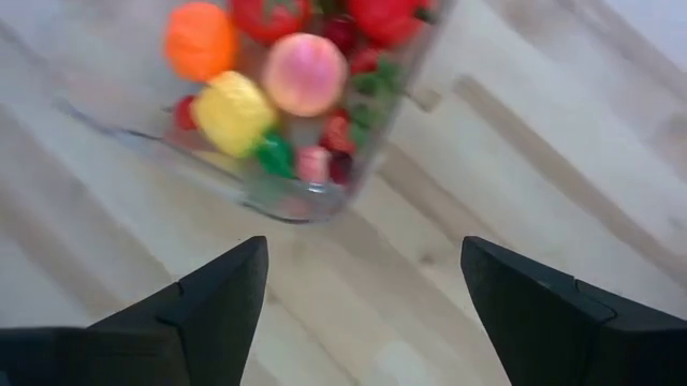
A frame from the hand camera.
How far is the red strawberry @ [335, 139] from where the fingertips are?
5.3 inches.
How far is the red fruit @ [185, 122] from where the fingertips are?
7.7 inches.
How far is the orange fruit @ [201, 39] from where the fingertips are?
7.4 inches.
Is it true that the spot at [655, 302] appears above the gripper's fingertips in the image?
No.
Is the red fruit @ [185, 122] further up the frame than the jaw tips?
Yes.
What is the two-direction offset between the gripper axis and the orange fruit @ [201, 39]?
Left: 3.9 inches; up: 2.7 inches.
